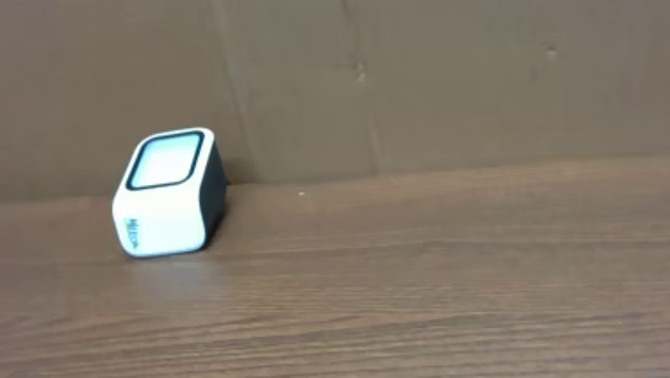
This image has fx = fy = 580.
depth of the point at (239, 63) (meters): 0.654
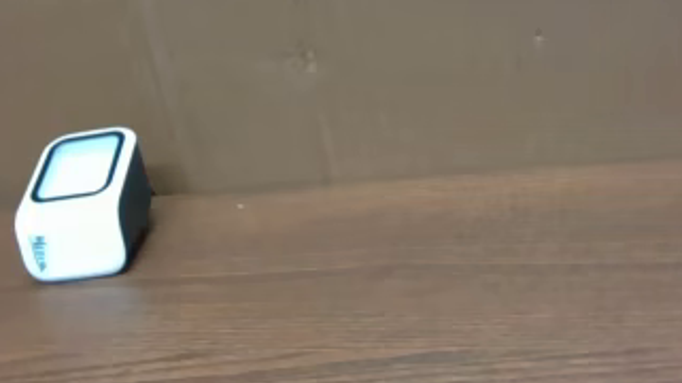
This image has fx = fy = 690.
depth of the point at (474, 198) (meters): 0.589
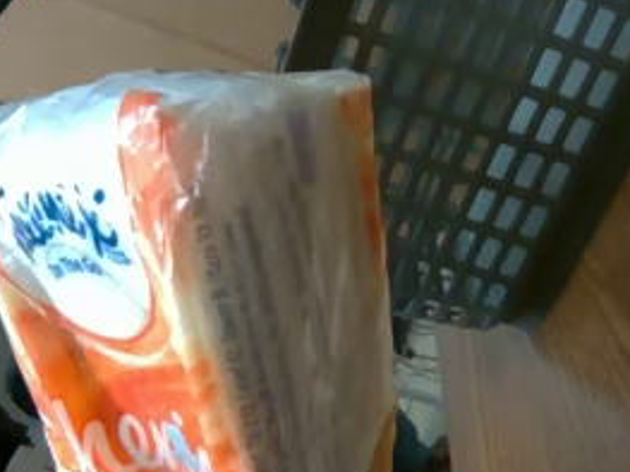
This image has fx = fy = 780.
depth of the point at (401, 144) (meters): 0.580
